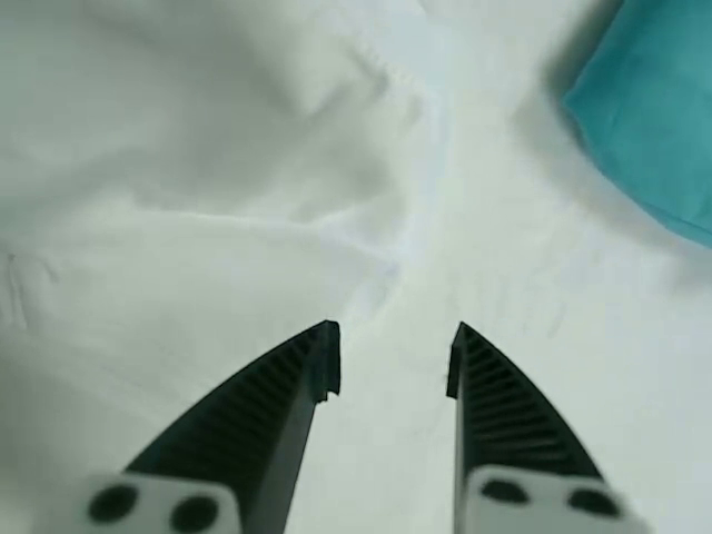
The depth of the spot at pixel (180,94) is 16.8 cm.
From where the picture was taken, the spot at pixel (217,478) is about 8.1 cm away.
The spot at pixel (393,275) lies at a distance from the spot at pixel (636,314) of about 9.7 cm.
